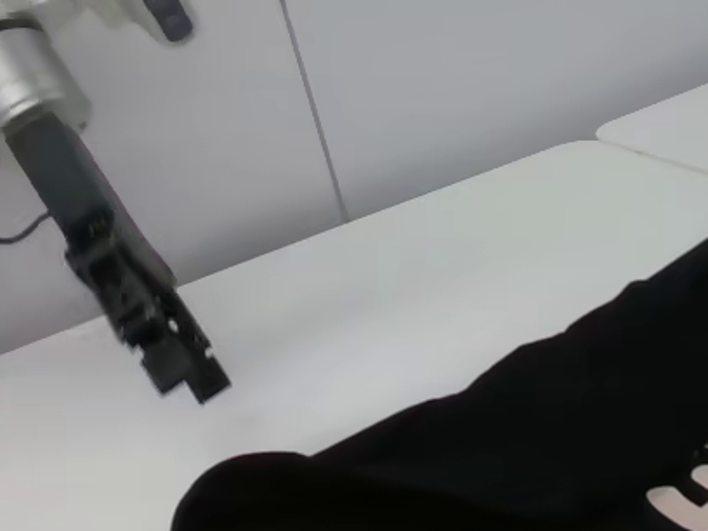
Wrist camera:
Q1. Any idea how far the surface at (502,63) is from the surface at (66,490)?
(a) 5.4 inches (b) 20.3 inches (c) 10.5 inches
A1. (b) 20.3 inches

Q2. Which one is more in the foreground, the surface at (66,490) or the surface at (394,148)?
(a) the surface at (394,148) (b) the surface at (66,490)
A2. (b) the surface at (66,490)

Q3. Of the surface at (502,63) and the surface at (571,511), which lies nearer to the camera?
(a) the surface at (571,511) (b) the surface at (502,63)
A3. (a) the surface at (571,511)

